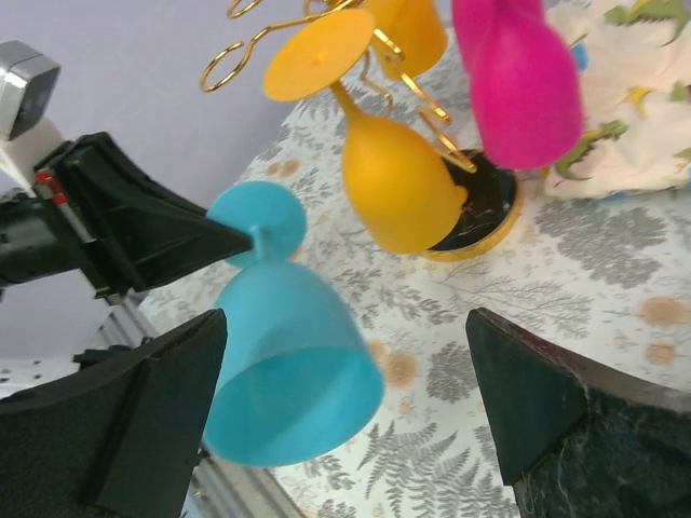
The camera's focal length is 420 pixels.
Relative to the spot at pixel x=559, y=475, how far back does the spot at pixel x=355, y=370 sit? The gap is 12.8 cm.
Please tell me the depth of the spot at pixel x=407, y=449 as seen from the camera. The spot at pixel x=407, y=449 sits about 41.7 cm away.
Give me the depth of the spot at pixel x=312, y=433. That's 21.6 cm.
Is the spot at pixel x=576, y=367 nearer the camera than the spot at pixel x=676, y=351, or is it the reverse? The spot at pixel x=576, y=367 sits closer.
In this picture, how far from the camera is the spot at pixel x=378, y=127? 28.7 cm or so.
